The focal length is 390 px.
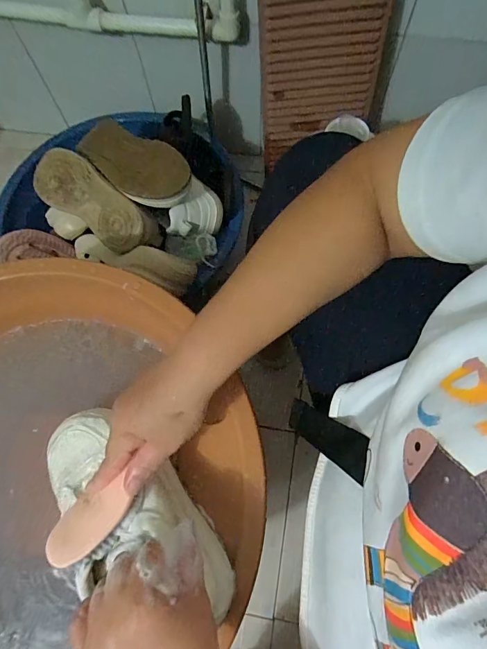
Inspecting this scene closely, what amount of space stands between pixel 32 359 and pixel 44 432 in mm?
96

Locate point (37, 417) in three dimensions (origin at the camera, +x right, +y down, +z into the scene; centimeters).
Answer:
(-25.6, 11.6, 48.5)

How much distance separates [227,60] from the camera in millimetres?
772

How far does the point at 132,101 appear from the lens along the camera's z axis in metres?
0.940

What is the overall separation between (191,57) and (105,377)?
65.4cm

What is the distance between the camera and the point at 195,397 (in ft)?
0.985

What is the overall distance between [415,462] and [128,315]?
14.49 inches

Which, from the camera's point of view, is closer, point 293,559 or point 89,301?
point 89,301

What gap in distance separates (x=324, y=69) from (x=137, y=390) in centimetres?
62.8

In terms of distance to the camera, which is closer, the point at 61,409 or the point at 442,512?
the point at 442,512

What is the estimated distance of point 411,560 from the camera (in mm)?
182

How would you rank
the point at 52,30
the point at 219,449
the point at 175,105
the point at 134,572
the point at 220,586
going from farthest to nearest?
the point at 175,105
the point at 52,30
the point at 219,449
the point at 220,586
the point at 134,572

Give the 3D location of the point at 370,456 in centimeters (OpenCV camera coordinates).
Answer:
(8.7, 9.0, 26.7)

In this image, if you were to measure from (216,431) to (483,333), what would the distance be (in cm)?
28.1

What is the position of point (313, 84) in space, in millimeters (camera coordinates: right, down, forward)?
(120, -412, 672)

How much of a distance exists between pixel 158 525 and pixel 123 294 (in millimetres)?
248

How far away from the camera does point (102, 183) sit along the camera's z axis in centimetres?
64.8

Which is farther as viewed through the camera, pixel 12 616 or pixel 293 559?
pixel 293 559

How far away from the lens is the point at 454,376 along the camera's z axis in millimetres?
198

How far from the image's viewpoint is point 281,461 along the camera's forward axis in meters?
0.673

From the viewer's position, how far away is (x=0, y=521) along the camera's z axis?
1.437 feet

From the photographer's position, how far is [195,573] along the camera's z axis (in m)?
0.294

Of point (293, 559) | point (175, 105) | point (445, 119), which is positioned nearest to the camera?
point (445, 119)
